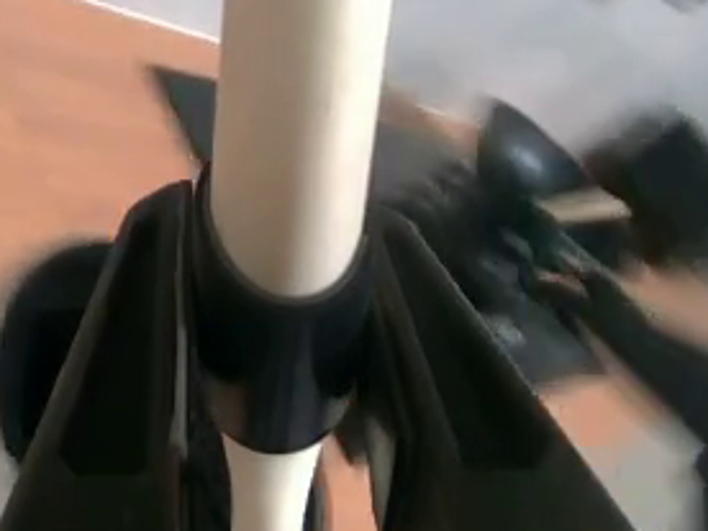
Looking at the surface at 83,180 and the surface at 157,85, the one further back is the surface at 157,85.
Looking at the surface at 619,85 and the surface at 134,44, the one further back is the surface at 619,85.
Looking at the surface at 483,11 and the surface at 519,60, the one further back is the surface at 519,60.
The depth of the surface at 114,37 is 81 centimeters.
The estimated distance from the surface at 114,37 to the surface at 619,85 is 101 centimeters.
